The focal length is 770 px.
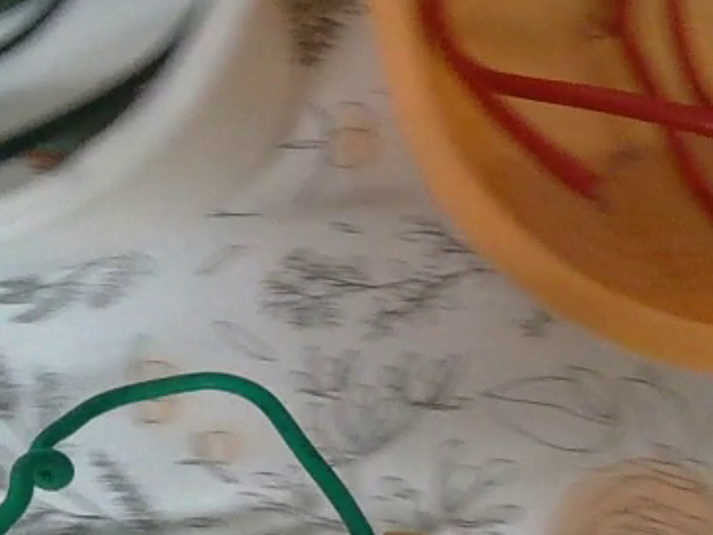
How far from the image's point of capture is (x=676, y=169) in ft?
0.498

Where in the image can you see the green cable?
(187, 383)

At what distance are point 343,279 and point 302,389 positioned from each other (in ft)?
0.081

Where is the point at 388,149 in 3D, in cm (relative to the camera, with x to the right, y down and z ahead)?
(0.7, -2.5, 16.5)

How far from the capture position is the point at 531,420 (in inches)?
5.97

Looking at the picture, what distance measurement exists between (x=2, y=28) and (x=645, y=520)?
0.584ft

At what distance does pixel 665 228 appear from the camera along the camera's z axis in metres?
0.150

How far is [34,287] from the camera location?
0.172 m

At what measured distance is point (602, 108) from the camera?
10.2 cm

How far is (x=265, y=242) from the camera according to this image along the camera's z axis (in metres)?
0.166

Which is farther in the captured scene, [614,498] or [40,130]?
[40,130]

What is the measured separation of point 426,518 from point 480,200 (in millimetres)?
82

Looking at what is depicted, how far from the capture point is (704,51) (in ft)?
0.509

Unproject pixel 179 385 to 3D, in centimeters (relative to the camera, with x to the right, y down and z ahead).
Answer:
(-3.7, 2.5, 16.1)

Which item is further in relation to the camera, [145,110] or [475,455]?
[475,455]

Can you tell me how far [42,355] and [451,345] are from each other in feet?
0.296

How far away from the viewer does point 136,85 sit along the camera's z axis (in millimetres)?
173

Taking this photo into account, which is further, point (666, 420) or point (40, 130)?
point (40, 130)
